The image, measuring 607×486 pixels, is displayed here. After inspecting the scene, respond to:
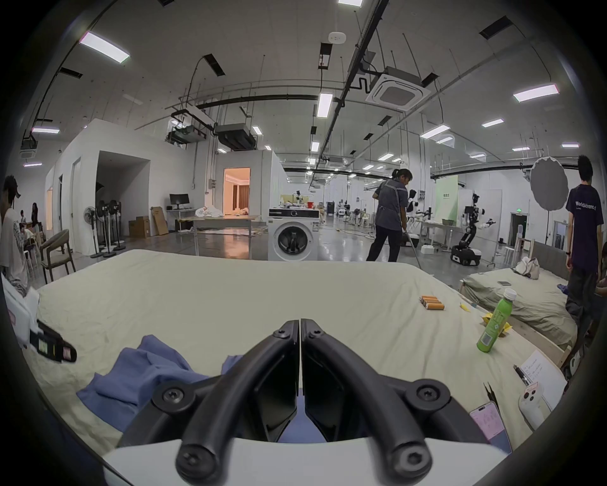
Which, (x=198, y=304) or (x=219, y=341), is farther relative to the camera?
(x=198, y=304)

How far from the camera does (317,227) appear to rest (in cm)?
201.8

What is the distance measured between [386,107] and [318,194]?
15.710 ft

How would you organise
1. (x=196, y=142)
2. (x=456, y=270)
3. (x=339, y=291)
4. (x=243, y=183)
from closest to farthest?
(x=339, y=291)
(x=456, y=270)
(x=196, y=142)
(x=243, y=183)

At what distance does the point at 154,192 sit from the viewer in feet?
13.269

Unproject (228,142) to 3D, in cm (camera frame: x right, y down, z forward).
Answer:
(-261.7, -351.5, 529.5)

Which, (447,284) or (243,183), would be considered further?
(243,183)

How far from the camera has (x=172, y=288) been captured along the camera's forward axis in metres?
0.560

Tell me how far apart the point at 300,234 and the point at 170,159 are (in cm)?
569.3

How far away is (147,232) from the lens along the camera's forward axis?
12.780ft

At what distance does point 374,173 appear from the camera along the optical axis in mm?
7939

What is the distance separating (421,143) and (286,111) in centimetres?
576.1

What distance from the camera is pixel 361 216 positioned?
24.580ft

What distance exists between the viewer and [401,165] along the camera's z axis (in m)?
6.126

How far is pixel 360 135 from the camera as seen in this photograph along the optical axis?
7852mm

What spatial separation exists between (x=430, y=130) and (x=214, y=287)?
19.470 feet

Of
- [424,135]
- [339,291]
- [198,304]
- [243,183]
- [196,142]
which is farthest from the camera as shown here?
[243,183]

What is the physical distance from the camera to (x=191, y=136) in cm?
460.9

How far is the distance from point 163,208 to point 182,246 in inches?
96.12

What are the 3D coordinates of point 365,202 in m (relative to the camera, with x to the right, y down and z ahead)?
(2.794, -1.844, 7.663)

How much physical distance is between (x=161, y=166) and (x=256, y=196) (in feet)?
12.009

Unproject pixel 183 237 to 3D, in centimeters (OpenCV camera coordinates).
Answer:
(-337.6, -17.2, 434.2)

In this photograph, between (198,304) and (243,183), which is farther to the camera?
(243,183)
